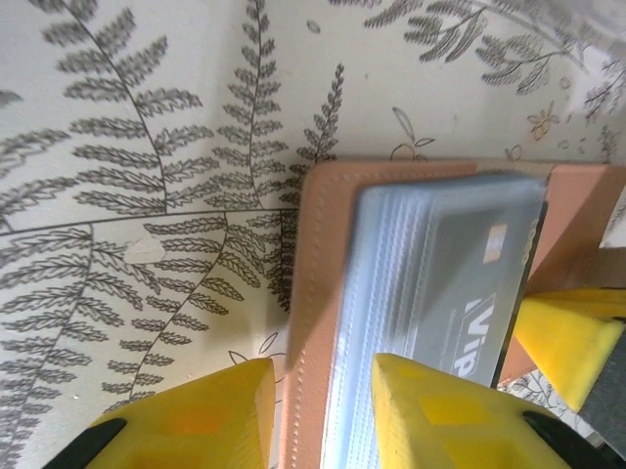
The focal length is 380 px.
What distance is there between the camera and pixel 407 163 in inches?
3.68

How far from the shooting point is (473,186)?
96mm

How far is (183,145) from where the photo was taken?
0.073 metres

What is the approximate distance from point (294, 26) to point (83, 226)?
56 mm

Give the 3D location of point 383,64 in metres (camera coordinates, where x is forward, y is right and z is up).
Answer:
(0.090, 0.016, 0.041)

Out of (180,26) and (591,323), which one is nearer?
(180,26)

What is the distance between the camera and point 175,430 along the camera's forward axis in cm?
6.8

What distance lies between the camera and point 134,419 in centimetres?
6.4

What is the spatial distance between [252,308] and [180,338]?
18mm

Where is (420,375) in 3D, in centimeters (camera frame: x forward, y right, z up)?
(7.8, 2.1, -2.9)

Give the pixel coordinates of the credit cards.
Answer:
(460, 282)

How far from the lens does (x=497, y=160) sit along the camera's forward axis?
0.125m

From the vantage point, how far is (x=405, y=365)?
0.082 meters

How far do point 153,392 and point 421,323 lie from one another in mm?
68

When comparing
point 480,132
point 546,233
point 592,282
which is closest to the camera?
point 480,132

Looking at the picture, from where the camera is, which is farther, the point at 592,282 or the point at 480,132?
the point at 592,282

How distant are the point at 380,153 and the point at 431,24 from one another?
0.034 metres

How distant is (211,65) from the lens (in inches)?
2.79
